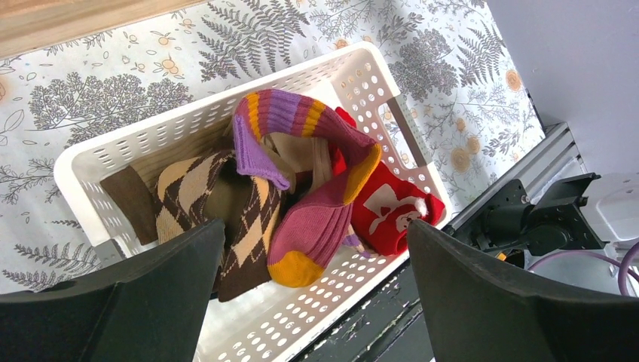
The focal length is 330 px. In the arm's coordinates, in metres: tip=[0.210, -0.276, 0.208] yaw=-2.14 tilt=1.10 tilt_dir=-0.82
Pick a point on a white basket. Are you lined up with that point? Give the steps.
White basket: pixel (260, 327)
Going straight down, the gripper lands at: (251, 231)
Gap right in the image ~ 0.028 m
Gap up in the image ~ -0.089 m
Image right, in the arm's axes = (cos(yaw), sin(yaw)) = (cos(-2.14), sin(-2.14)) = (-0.539, -0.842)
Image up, in the arm's axes = (-sin(yaw), cos(yaw)) = (0.842, -0.539)
Move = gap right * image right + gap up * image up = 0.028 * (-0.539, -0.842) + (-0.089) * (0.842, -0.539) = (-0.090, 0.024) m
Target = tip + move = (0.210, -0.276) + (-0.090, 0.024) = (0.120, -0.252) m
Distance to move = sqrt((-0.090)**2 + 0.024**2) = 0.093 m
Lined up (within 0.02 m)? 0.093 >= 0.02, so no
